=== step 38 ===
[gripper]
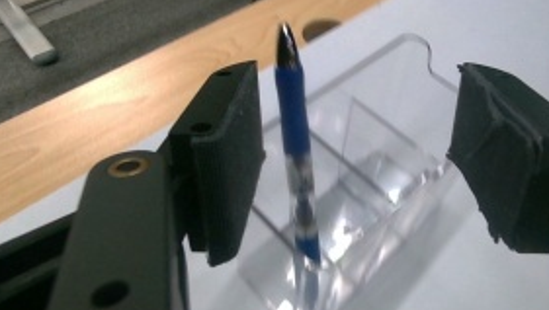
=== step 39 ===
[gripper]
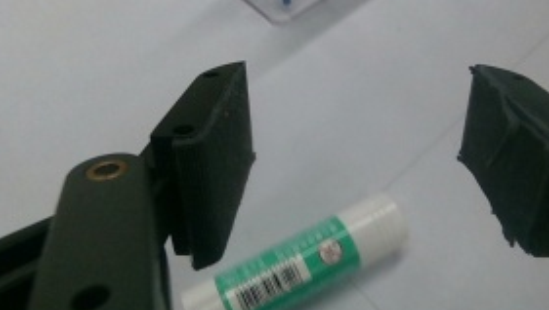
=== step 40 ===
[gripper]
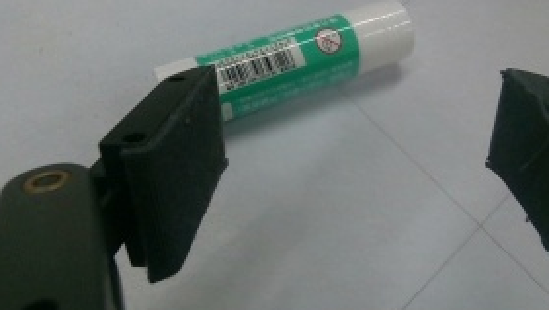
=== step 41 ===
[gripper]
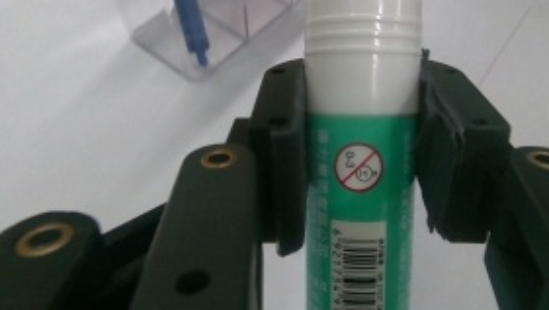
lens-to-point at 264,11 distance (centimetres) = 25.2
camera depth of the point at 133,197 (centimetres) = 20.9
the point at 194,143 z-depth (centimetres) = 22.2
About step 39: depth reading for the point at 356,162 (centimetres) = 22.0
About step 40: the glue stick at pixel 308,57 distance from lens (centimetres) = 14.9
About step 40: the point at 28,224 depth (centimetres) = 7.0
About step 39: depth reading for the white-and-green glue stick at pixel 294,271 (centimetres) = 17.2
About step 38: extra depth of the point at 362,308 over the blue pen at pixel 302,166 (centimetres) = 4.6
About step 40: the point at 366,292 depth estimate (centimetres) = 13.6
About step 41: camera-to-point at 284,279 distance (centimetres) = 18.6
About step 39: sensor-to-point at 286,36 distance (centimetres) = 27.3
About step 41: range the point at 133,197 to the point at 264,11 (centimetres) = 12.9
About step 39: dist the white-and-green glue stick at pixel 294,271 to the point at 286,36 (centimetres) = 16.0
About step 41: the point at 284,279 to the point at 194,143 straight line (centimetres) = 8.3
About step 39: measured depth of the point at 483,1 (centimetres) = 27.9
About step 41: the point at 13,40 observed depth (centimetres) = 26.3
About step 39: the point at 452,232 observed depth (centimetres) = 19.5
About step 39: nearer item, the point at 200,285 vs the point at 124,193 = point at 124,193
